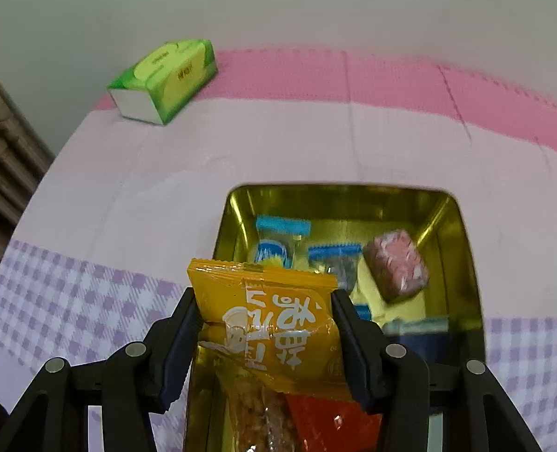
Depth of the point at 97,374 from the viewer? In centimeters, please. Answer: 6.4 centimeters
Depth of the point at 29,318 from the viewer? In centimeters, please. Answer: 20.6 centimeters
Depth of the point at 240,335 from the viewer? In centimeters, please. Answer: 9.6 centimeters
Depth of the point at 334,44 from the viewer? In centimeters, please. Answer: 37.8 centimeters
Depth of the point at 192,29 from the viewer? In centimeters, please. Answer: 38.3 centimeters
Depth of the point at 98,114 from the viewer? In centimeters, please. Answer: 36.8 centimeters
